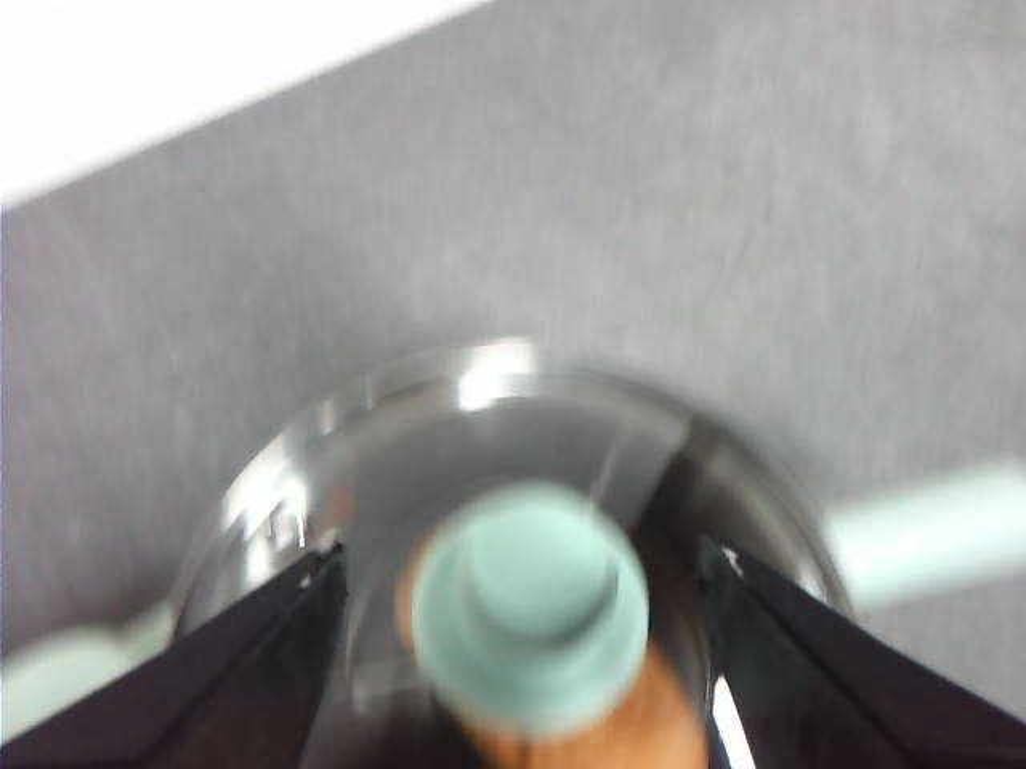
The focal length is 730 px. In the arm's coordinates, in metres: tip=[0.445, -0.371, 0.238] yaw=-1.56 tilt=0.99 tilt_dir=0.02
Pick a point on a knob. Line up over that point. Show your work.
Knob: pixel (529, 606)
Where the gripper would land: (531, 586)
Gap right in the image: about -0.001 m
Gap up in the image: about -0.003 m
Image right, in the arm's axes = (cos(yaw), sin(yaw)) = (cos(-1.56), sin(-1.56)) = (0.011, -1.000)
Image up, in the arm's axes = (-sin(yaw), cos(yaw)) = (1.000, 0.011)
Move = gap right * image right + gap up * image up = -0.001 * (0.011, -1.000) + (-0.003) * (1.000, 0.011) = (-0.003, 0.001) m
New position = tip + move = (0.445, -0.371) + (-0.003, 0.001) = (0.442, -0.370) m
Length of the move = sqrt((-0.003)^2 + 0.001^2) = 0.003 m
Lined up to begin with (within 0.02 m)? 0.003 < 0.02, so yes
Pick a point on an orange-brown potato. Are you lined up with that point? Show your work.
Orange-brown potato: pixel (618, 726)
Where the gripper would land: (531, 586)
Gap right in the image: about 0.019 m
Gap up in the image: about -0.012 m
Image right, in the arm's axes = (cos(yaw), sin(yaw)) = (cos(-1.56), sin(-1.56)) = (0.011, -1.000)
Image up, in the arm's axes = (-sin(yaw), cos(yaw)) = (1.000, 0.011)
Move = gap right * image right + gap up * image up = 0.019 * (0.011, -1.000) + (-0.012) * (1.000, 0.011) = (-0.012, -0.019) m
New position = tip + move = (0.445, -0.371) + (-0.012, -0.019) = (0.433, -0.390) m
Length of the move = sqrt((-0.012)^2 + (-0.019)^2) = 0.022 m
Lined up (within 0.02 m)? 0.022 >= 0.02, so no
